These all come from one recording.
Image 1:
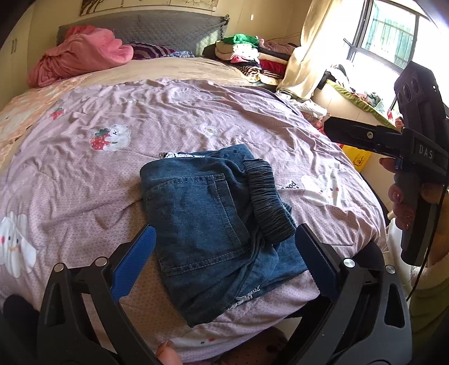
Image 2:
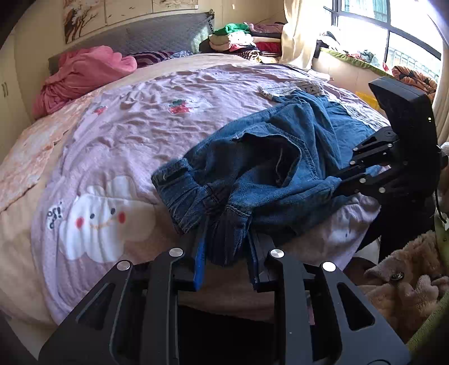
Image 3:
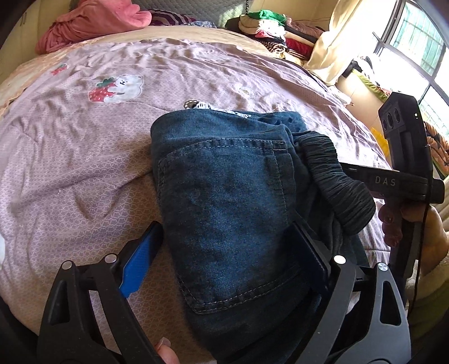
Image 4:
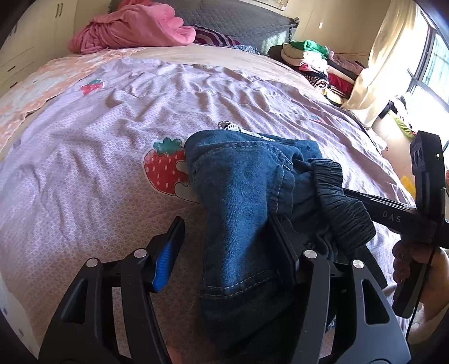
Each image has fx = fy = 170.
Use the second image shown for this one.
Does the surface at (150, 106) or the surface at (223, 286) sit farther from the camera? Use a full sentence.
Of the surface at (150, 106) and the surface at (223, 286), the camera is farther from the surface at (150, 106).
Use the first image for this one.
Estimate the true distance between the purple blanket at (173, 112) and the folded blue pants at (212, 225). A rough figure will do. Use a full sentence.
A string stretched from the purple blanket at (173, 112) to the folded blue pants at (212, 225) would measure 13 inches.
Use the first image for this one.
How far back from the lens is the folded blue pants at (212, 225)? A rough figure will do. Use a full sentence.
Looking through the camera, the folded blue pants at (212, 225) are about 7 inches away.
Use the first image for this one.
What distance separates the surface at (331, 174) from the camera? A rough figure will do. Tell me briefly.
The surface at (331, 174) sits 14 inches from the camera.
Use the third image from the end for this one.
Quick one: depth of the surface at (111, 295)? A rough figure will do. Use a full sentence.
Looking through the camera, the surface at (111, 295) is about 2 inches away.
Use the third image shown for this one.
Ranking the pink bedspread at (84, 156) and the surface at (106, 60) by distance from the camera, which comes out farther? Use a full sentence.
In terms of distance to the camera, between the pink bedspread at (84, 156) and the surface at (106, 60) the larger belongs to the surface at (106, 60).
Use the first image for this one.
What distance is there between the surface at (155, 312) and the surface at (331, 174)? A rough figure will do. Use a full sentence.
The vector from the surface at (155, 312) to the surface at (331, 174) has a length of 17 inches.
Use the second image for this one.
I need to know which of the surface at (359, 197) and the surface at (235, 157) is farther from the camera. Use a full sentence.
Looking at the surface at (359, 197) and the surface at (235, 157), the one further back is the surface at (359, 197).
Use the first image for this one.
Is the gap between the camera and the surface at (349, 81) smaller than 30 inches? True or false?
False
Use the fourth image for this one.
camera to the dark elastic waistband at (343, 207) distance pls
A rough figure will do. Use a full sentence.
The distance between the lens and the dark elastic waistband at (343, 207) is 4 inches.
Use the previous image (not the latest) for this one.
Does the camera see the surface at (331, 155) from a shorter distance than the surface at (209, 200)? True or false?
False
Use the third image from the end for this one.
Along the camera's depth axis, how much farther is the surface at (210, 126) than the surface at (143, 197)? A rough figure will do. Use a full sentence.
The front-to-back separation from the surface at (143, 197) back to the surface at (210, 126) is 4 inches.
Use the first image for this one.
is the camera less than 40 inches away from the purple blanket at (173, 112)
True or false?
True
